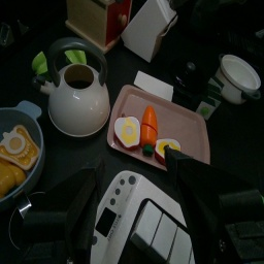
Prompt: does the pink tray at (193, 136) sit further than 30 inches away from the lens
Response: no

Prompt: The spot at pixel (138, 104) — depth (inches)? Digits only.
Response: 14.0

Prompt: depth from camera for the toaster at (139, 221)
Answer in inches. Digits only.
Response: 7.4

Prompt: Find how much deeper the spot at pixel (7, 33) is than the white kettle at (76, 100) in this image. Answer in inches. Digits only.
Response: 2.6

